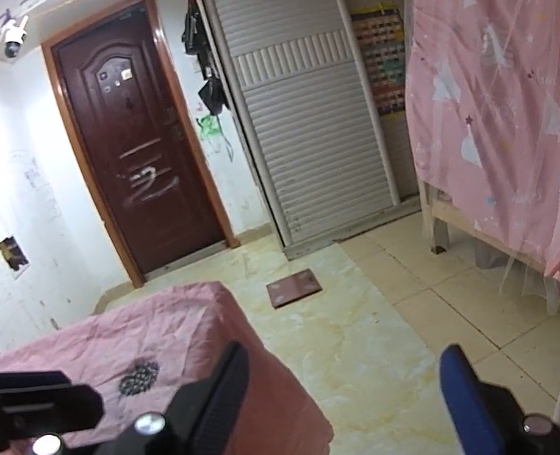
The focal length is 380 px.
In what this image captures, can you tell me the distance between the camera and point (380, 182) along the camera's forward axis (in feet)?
7.340

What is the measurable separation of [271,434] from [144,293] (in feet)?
8.077

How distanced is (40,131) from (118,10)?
1.025 m

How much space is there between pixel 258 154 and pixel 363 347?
47.44 inches

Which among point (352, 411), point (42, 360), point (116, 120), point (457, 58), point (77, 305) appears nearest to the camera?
point (42, 360)

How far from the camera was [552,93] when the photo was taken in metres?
0.828

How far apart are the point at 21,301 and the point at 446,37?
238.7 centimetres

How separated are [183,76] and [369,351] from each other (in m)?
2.144

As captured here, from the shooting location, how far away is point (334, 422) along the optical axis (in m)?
1.078

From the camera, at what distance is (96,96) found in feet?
8.097

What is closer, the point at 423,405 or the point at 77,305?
the point at 423,405

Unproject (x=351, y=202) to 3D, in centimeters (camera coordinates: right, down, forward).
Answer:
(43.1, -15.4, 224.8)

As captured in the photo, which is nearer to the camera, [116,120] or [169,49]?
[169,49]

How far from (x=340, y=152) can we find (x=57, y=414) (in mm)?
2140

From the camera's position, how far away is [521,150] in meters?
1.022

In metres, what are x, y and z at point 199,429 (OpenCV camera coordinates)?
(-0.020, 0.045, 0.076)

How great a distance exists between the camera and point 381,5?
77.17 inches

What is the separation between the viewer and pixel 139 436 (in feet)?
0.233

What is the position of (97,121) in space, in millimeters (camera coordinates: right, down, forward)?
(-1393, -806, 2514)

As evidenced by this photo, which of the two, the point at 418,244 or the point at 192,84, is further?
the point at 192,84

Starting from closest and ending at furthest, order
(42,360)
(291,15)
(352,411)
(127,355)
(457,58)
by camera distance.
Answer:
(127,355), (42,360), (352,411), (457,58), (291,15)

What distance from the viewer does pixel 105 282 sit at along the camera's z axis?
277.0cm

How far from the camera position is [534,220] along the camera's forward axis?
3.263 feet
